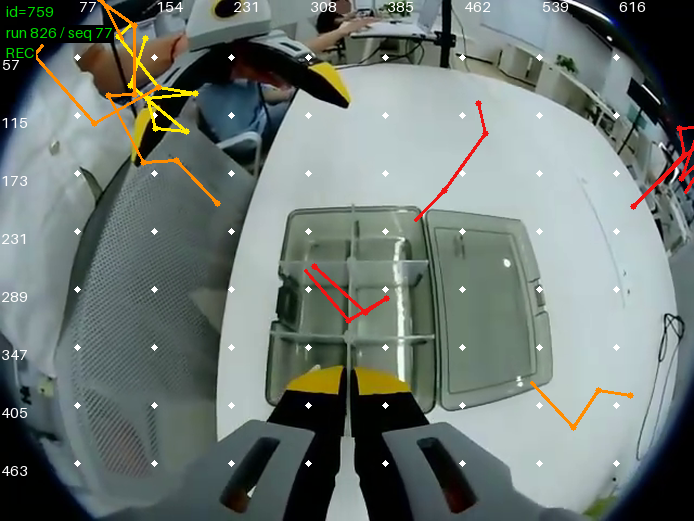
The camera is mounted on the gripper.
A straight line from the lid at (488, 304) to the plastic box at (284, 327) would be seventeen centimetres long.
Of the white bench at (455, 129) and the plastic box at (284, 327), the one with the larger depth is the white bench.
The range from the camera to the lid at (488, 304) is seventeen centimetres.
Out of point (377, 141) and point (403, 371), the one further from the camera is point (377, 141).
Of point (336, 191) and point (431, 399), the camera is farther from point (336, 191).
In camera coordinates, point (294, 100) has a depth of forty centimetres.
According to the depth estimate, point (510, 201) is twenty-three centimetres from the camera.
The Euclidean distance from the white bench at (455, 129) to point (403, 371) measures thirty-six centimetres.
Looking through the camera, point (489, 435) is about thirteen centimetres away.
